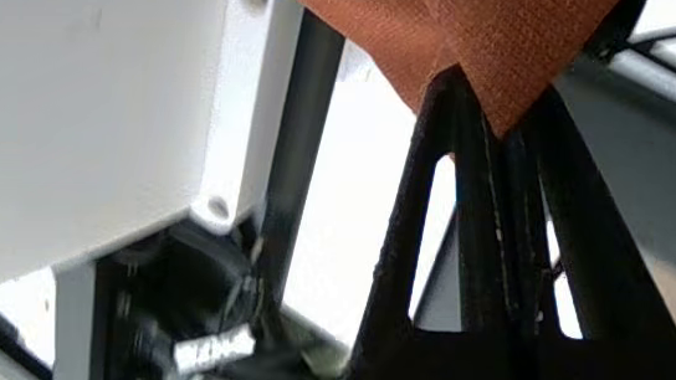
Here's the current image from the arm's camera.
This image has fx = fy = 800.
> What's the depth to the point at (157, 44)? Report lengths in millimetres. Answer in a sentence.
Measured from the camera, the point at (157, 44) is 261 millimeters away.
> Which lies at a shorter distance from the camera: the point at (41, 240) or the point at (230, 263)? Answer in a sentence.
Between the point at (230, 263) and the point at (41, 240), the nearer to the camera turns out to be the point at (41, 240).
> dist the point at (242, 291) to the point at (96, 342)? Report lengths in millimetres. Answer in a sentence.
A straight line from the point at (242, 291) to the point at (96, 342) would be 71 millimeters long.
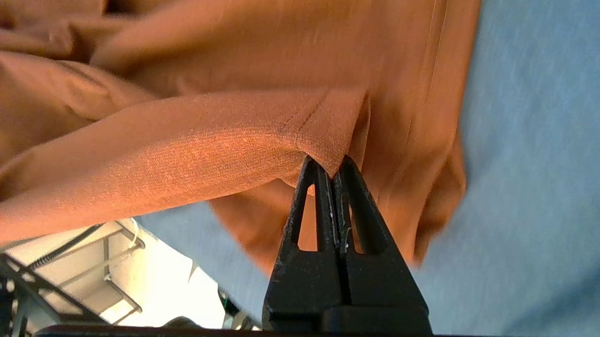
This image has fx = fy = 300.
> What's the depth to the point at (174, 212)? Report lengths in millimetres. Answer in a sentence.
Measured from the camera, the point at (174, 212) is 261 millimeters away.
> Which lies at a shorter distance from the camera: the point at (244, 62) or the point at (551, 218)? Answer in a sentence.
Between the point at (551, 218) and the point at (244, 62), the nearer to the camera turns out to be the point at (551, 218).
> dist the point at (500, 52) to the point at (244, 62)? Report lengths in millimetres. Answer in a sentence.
A straight line from the point at (500, 52) to the point at (244, 62) would be 139 millimeters long.
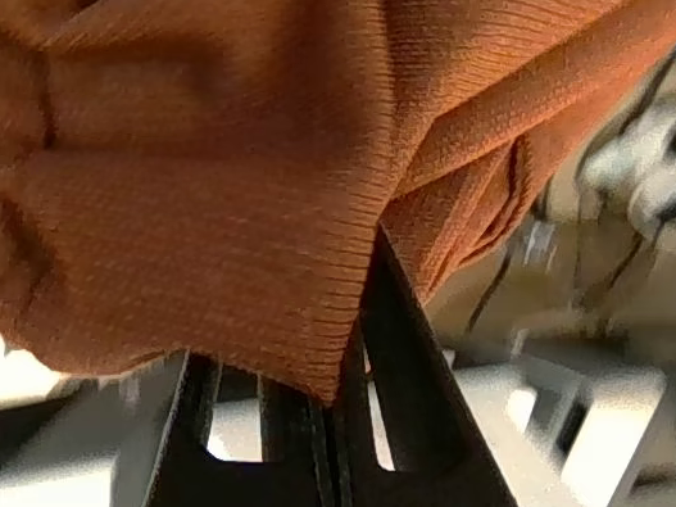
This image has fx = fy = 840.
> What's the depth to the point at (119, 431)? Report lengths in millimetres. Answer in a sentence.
Measured from the camera, the point at (119, 431) is 363 millimeters away.
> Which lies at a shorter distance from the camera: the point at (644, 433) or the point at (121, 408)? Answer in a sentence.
Between the point at (121, 408) and the point at (644, 433), the nearer to the camera turns out to be the point at (121, 408).
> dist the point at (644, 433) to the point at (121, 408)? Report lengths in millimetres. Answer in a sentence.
A straight line from the point at (644, 433) to the point at (121, 408) would be 297 millimeters long.
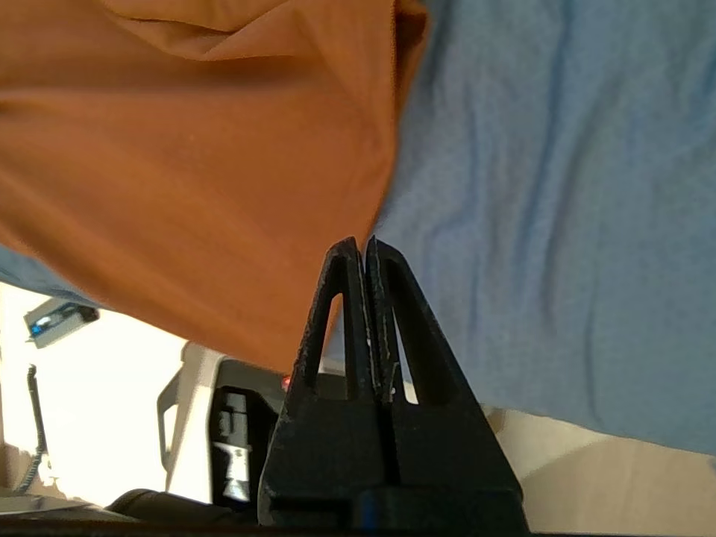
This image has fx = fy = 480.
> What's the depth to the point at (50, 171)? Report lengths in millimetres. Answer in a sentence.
Measured from the camera, the point at (50, 171) is 355 millimeters away.
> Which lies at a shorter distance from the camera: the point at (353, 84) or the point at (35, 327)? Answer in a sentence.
Between the point at (35, 327) and the point at (353, 84), the nearer to the camera turns out to be the point at (353, 84).
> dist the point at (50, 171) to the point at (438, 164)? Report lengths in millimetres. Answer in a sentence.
A straight line from the point at (50, 171) to the point at (438, 164) would be 298 millimeters long.
